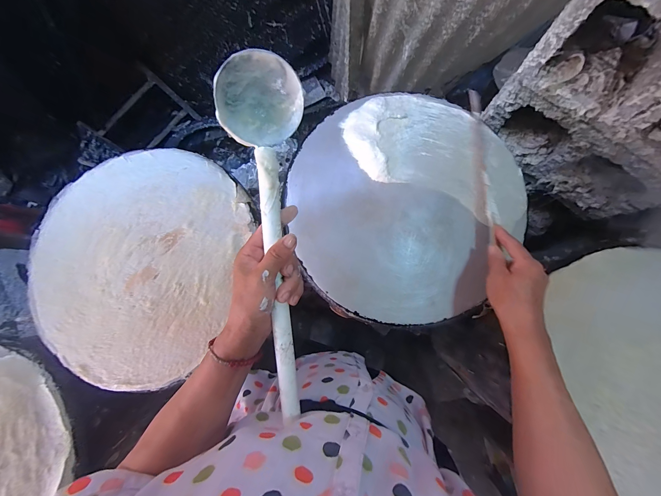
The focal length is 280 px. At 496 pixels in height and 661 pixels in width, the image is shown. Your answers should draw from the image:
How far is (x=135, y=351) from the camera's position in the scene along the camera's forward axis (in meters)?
0.43

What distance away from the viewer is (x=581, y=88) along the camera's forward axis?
0.49 m

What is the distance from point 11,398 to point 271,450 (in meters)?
0.49

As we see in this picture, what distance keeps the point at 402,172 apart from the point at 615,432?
47.2 cm

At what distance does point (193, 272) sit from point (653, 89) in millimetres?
748

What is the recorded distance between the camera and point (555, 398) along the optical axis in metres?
0.27

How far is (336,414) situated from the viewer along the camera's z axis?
299 millimetres

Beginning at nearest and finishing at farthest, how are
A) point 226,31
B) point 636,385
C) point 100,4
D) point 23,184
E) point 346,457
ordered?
point 346,457
point 636,385
point 100,4
point 226,31
point 23,184

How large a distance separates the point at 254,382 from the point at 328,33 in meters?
1.35

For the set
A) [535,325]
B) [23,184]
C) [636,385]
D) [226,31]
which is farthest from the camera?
[23,184]

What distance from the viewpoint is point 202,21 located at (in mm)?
1064

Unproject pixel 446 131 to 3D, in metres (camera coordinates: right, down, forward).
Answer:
(0.191, -0.192, 0.462)

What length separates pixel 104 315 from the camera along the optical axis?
43.2 centimetres

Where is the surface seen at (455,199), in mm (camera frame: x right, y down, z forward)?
(198, -77, 442)

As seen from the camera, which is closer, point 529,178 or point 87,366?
point 87,366

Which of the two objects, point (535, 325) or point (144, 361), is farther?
point (144, 361)

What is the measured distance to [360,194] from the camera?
0.44 m

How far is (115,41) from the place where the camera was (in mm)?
1003

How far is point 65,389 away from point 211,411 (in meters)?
0.35

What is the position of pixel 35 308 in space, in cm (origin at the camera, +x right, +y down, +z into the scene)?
(-47.6, 9.8, 45.1)

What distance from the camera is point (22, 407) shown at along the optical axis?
42.9 cm

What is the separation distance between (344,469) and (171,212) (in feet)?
1.39

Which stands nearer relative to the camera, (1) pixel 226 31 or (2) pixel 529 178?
(2) pixel 529 178
